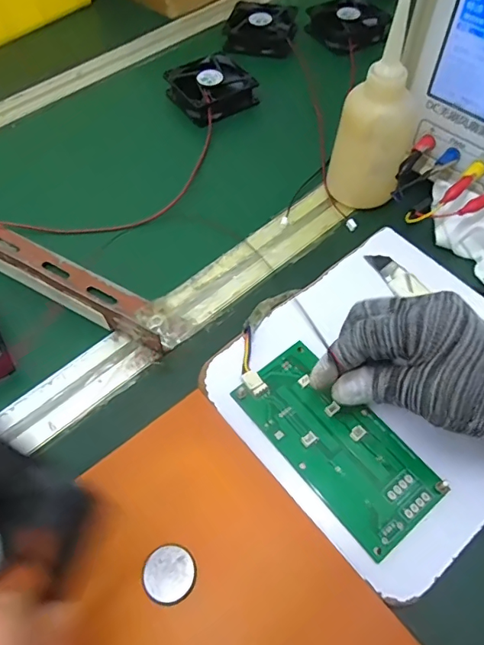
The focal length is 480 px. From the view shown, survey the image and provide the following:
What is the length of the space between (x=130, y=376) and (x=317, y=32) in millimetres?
504

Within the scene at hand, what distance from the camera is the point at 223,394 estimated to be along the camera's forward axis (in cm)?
32.8

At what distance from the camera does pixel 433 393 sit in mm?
260

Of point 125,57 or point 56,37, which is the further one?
point 56,37

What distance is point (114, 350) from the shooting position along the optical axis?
370mm

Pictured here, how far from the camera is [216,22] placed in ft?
1.99

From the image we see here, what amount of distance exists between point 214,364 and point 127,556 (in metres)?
0.13

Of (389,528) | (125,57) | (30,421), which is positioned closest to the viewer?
(389,528)

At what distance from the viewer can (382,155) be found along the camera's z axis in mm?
393

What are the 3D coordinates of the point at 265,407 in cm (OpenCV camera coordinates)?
(1.6, 5.7, 32.1)

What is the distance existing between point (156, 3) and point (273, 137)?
23.3 cm

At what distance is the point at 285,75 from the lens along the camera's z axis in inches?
23.71

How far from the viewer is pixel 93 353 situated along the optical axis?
36.9 cm

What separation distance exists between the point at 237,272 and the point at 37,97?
13.43 inches

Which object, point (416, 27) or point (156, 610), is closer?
point (156, 610)

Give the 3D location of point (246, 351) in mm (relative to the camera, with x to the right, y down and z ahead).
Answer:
(3, 20, 341)

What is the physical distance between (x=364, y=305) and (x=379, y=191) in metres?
0.16

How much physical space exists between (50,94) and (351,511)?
1.752 ft

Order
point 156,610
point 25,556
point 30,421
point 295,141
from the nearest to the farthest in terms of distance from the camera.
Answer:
1. point 25,556
2. point 156,610
3. point 30,421
4. point 295,141

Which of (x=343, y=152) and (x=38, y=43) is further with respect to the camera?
(x=38, y=43)

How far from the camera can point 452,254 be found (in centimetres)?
40.7

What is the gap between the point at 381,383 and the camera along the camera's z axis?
28.5 centimetres

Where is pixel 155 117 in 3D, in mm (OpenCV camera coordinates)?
(-102, -243, 568)
